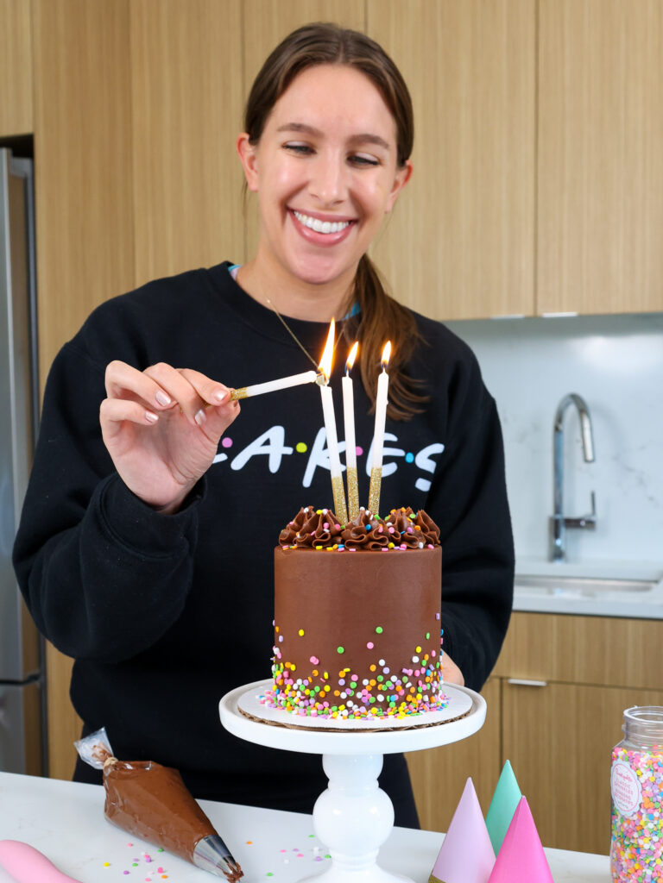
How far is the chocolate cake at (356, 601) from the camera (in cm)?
73.7
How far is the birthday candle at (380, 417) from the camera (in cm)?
76.1
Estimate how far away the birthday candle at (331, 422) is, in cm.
75.2
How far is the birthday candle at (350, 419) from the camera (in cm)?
75.5
